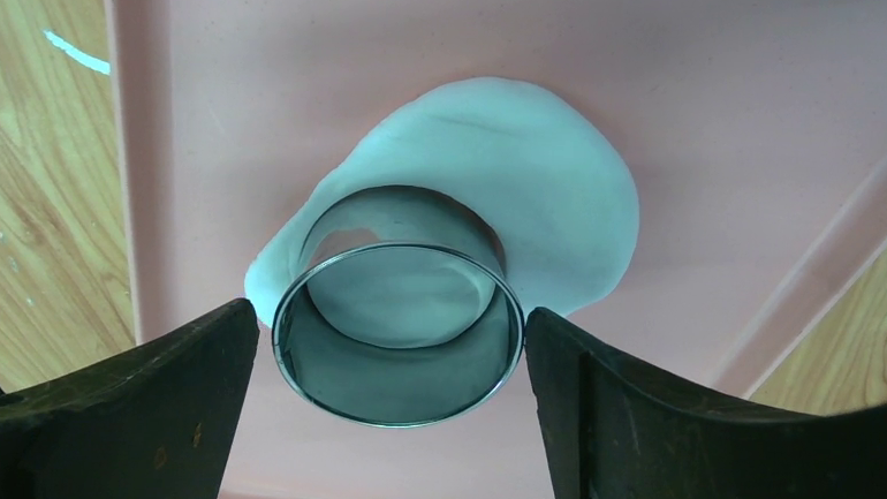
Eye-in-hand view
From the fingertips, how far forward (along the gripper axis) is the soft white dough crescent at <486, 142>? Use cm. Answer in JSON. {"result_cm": 2.7}
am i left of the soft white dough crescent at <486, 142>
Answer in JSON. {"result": true}
